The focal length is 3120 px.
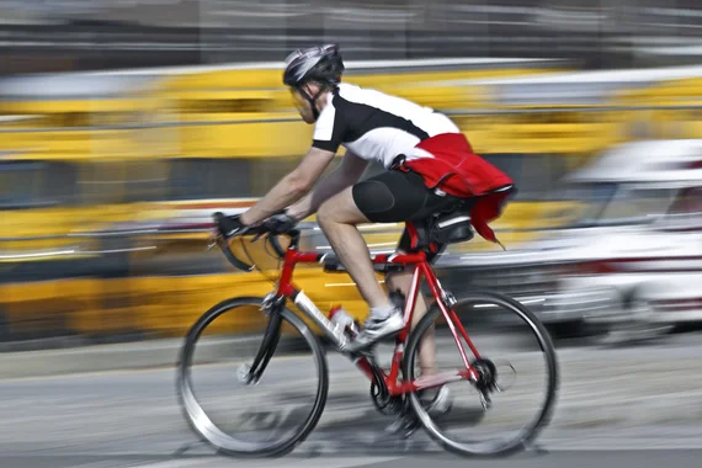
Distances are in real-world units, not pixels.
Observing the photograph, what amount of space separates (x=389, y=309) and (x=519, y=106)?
14753 millimetres

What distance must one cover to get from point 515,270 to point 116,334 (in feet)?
11.2

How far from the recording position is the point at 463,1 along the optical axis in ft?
114

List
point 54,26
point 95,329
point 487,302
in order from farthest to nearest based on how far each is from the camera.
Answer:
point 54,26, point 95,329, point 487,302

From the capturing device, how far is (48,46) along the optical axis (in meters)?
31.3

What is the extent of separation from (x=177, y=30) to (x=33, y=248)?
687 cm

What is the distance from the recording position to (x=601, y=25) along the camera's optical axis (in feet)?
116

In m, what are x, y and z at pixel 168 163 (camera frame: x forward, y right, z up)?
(26.84, -1.57, 0.61)

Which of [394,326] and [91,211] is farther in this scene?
[91,211]

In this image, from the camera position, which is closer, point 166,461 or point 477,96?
point 166,461

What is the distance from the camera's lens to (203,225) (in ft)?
84.3

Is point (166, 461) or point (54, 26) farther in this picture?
point (54, 26)

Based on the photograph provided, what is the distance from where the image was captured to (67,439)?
15.4 m

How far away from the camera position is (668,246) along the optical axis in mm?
24442

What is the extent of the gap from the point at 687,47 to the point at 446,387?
2106 cm

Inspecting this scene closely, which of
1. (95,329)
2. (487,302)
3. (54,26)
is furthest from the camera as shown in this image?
(54,26)

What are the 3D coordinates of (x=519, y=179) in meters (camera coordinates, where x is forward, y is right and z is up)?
(28.11, 1.51, 0.49)

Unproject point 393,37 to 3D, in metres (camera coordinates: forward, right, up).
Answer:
(31.63, 0.43, 1.99)

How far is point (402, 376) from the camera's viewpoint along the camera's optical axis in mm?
13469

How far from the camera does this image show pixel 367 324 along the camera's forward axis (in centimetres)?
1341

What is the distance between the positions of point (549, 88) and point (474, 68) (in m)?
0.70

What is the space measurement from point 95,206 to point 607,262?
4920 mm

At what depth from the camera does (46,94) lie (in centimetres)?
2757
